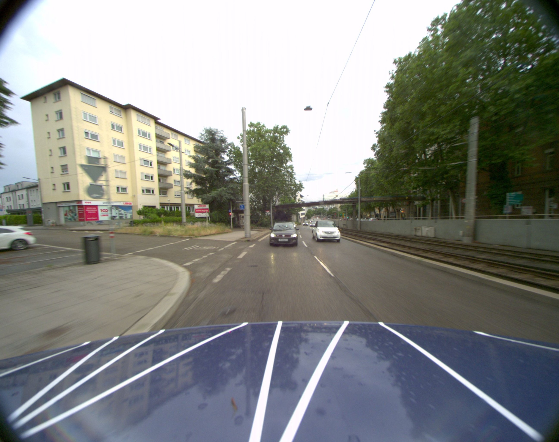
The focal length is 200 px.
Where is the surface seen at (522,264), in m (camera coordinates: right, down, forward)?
(8.83, 1.51, 7.18)

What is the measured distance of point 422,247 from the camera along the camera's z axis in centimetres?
1225

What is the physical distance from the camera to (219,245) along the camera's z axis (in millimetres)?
12894

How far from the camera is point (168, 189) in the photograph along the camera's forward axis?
44.7 m

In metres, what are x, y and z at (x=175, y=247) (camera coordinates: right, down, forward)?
(-6.54, 1.52, 12.21)

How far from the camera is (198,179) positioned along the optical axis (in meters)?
38.3

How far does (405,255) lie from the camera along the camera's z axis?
30.6 ft

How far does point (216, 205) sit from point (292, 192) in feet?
62.4

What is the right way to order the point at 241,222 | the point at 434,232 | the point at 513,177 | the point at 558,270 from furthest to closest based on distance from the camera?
the point at 241,222
the point at 513,177
the point at 434,232
the point at 558,270

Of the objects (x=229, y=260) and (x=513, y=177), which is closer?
(x=229, y=260)

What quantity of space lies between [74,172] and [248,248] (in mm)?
36353

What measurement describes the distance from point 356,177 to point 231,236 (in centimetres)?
6067

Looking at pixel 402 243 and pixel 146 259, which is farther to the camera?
pixel 402 243

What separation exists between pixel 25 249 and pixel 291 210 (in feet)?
157

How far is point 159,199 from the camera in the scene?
40913mm

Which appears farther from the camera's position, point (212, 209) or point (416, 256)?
point (212, 209)

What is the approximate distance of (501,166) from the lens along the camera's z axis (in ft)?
62.2

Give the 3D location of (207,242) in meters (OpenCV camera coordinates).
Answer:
(-5.32, 1.38, 14.29)

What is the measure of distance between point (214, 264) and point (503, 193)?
89.4ft

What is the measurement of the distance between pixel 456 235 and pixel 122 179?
1862 inches

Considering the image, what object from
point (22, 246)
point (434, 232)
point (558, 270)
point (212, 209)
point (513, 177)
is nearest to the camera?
point (558, 270)

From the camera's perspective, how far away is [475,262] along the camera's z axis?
8.05 metres

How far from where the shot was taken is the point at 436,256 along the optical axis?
30.9 ft
